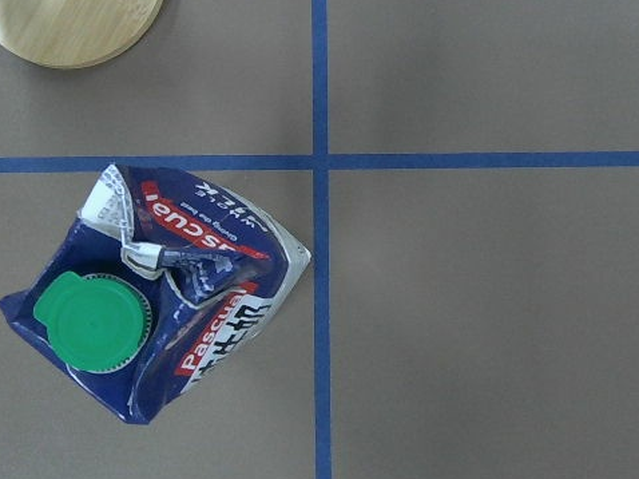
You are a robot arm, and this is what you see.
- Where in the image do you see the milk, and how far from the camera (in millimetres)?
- (158,289), 225 millimetres
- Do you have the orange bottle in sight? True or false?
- False
